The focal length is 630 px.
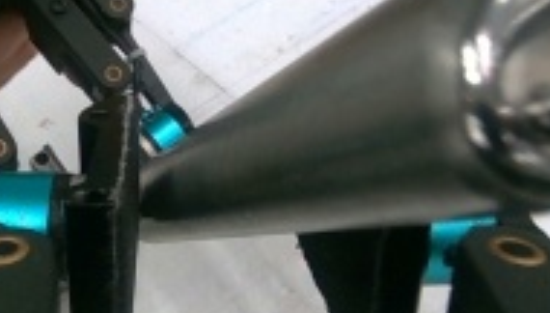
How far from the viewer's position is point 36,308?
5.9 centimetres

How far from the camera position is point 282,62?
40.4cm

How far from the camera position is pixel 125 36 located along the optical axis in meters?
0.192

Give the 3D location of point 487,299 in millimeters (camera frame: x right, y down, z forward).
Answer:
(21, 15, 71)

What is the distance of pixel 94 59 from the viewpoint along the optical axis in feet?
0.606

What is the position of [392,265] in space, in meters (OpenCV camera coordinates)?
(0.015, 0.014, 0.087)

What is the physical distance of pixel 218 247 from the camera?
313 mm

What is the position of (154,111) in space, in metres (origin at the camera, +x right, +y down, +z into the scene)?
(-0.037, -0.014, 0.188)

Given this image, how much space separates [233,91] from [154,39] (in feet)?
0.316

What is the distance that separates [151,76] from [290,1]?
0.895 feet

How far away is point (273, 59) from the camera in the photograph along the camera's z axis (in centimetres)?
40.8

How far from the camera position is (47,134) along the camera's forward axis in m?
0.401

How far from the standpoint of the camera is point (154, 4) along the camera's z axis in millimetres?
487

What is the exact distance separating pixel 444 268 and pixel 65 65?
0.149m

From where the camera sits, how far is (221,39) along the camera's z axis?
43.5 cm
